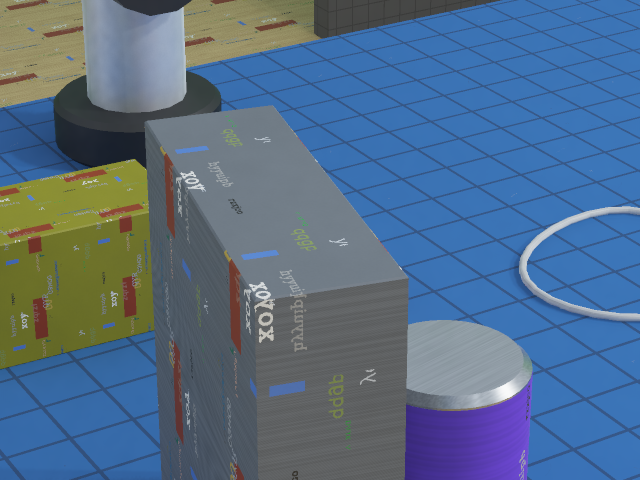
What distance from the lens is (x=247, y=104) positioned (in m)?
1.37

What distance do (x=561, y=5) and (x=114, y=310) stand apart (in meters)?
0.64

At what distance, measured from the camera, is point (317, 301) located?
692 millimetres

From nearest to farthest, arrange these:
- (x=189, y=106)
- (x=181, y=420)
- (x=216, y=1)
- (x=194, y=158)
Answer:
1. (x=194, y=158)
2. (x=181, y=420)
3. (x=189, y=106)
4. (x=216, y=1)

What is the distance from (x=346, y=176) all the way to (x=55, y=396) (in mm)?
323

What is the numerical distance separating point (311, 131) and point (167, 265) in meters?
0.51

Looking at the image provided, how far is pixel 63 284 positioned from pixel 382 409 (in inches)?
13.72

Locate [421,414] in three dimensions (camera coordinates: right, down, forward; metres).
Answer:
(0.043, 0.073, 0.795)

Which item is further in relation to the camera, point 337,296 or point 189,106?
point 189,106

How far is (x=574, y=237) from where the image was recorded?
117.4 centimetres

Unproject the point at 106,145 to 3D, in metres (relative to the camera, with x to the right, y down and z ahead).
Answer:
(-0.142, -0.063, 1.253)

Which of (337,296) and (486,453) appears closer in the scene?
(337,296)

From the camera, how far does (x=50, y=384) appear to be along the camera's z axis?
101.6 centimetres

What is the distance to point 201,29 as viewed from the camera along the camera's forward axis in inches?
153.77

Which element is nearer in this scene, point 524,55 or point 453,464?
point 453,464

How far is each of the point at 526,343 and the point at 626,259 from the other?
0.12m

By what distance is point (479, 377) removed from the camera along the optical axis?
80.6 centimetres

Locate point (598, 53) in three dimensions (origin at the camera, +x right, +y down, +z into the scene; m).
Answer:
(0.216, -0.144, 1.460)

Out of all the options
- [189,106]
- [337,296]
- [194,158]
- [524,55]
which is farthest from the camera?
[524,55]

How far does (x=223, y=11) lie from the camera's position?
13.138ft

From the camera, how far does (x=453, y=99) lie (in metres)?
1.38

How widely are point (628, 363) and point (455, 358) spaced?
0.24m

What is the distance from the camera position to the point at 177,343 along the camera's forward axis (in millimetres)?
833
